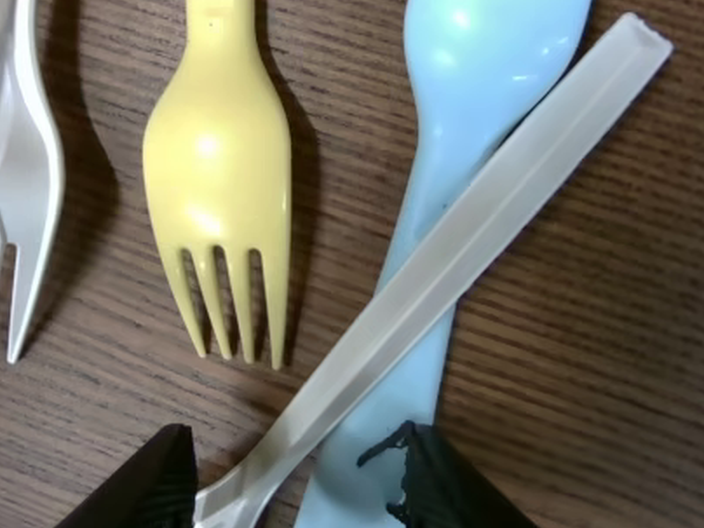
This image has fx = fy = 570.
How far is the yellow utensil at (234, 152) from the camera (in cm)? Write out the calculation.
Actual size ≈ 2.5 cm
Edges: (143, 152), (290, 152)
Size in pixels = 290 - 143 = 147 px
Depth = focal length × actual size / size in pixels = 570 × 2.5 / 147 = 9.7 cm
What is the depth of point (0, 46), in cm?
10.3
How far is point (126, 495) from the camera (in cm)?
6.8
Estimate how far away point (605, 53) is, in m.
0.087
